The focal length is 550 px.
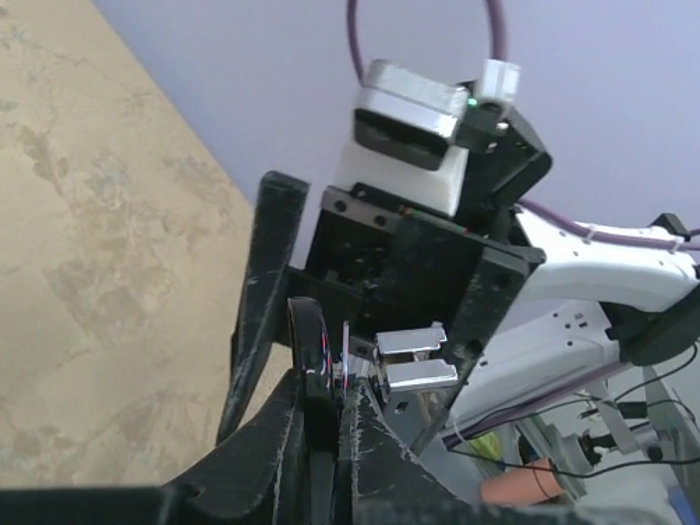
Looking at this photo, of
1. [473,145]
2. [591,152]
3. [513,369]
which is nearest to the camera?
[473,145]

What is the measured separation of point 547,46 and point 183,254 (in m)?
0.509

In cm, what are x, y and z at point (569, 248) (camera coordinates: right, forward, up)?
(16.5, 40.6, 1.0)

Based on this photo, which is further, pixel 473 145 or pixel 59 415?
pixel 59 415

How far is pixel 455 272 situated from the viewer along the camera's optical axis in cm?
25.3

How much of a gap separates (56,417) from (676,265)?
49.8 centimetres

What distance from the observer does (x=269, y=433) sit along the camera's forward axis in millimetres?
98

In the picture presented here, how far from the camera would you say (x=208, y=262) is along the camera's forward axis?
639 millimetres

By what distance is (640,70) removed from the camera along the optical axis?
677 mm

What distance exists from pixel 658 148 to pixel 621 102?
0.266 feet

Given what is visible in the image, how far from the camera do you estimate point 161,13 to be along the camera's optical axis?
0.752 m

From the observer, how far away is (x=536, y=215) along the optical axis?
42.2 cm

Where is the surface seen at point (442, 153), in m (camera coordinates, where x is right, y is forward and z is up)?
(0.039, 0.233, 0.046)

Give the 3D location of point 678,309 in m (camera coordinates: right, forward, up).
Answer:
(0.287, 0.465, -0.041)

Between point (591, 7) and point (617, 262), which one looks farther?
point (591, 7)

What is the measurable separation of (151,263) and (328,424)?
48.0 cm

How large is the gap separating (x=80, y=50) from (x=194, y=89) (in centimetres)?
16.8

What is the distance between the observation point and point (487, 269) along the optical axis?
23.5 cm

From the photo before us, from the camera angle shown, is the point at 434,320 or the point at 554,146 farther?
the point at 554,146

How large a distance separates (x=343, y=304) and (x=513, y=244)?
182 mm

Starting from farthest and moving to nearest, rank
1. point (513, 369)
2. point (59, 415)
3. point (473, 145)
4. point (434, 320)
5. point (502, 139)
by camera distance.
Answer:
point (513, 369), point (59, 415), point (502, 139), point (434, 320), point (473, 145)

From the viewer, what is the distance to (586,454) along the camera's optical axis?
142.8 centimetres

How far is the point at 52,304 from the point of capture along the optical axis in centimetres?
42.8
